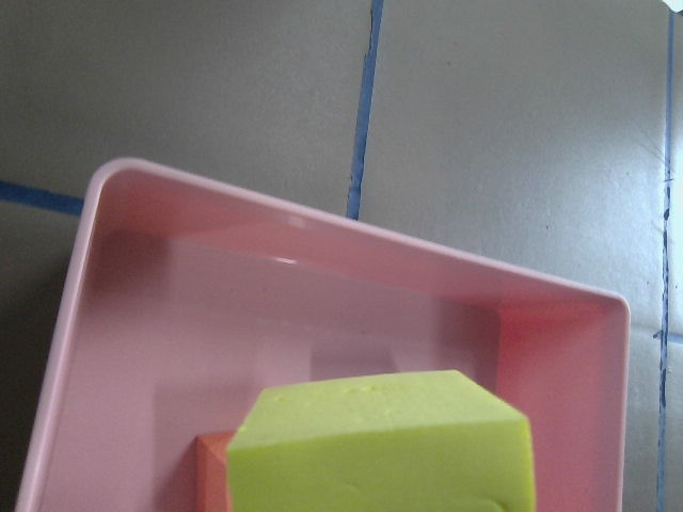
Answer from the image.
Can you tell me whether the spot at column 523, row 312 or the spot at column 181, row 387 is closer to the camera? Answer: the spot at column 181, row 387
